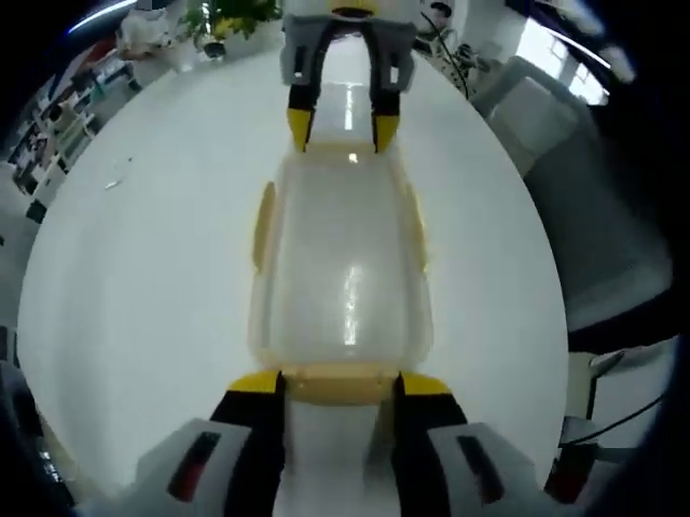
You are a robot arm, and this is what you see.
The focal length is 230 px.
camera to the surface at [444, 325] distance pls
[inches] Roughly 6 in
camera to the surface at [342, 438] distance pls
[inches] Roughly 4 in
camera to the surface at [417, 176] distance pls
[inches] Roughly 8 in
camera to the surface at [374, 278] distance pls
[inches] Roughly 6 in
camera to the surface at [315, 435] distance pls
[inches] Roughly 5 in
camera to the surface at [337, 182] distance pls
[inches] Roughly 7 in
